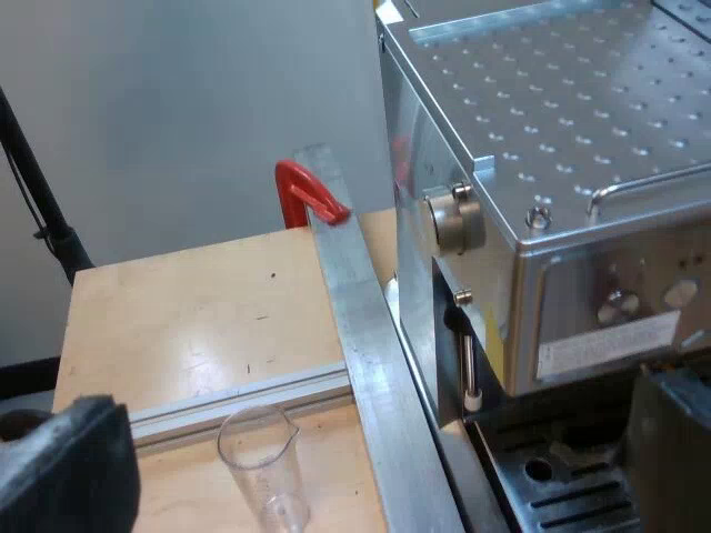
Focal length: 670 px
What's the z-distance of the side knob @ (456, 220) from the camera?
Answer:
I'd estimate 13 inches.
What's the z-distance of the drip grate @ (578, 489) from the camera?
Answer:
I'd estimate 19 inches.
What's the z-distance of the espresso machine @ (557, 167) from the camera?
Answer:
I'd estimate 12 inches.
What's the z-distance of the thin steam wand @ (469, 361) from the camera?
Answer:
I'd estimate 19 inches.
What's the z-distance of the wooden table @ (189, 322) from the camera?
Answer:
I'd estimate 29 inches.
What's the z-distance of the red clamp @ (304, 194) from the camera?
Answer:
I'd estimate 30 inches.
